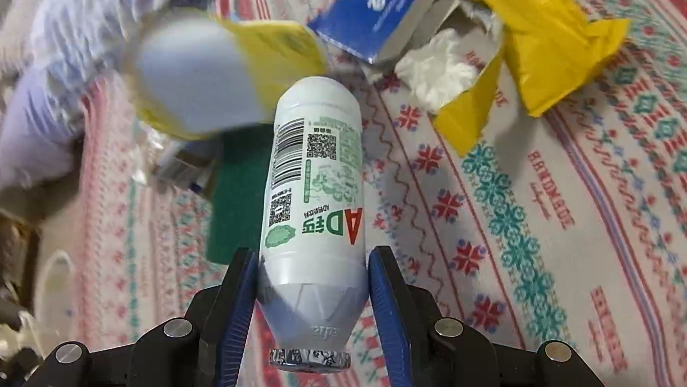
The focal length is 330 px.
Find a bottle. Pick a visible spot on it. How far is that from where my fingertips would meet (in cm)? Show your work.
Where the fingertips would meet: at (309, 241), depth ≈ 12.9 cm
Bottle: at (315, 191), depth ≈ 11.2 cm
Forward = object depth − fingertip depth = 11.2 − 12.9 = -1.7 cm
Right of the fingertips ≈ 0.2 cm
Down from the fingertips ≈ -2.3 cm
Straight-line distance = √(forward² + right² + down²) = √((-1.7)² + 0.2² + (-2.3)²) = 2.9 cm
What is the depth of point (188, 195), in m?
0.257
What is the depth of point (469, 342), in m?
0.060
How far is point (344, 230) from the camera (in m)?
0.107
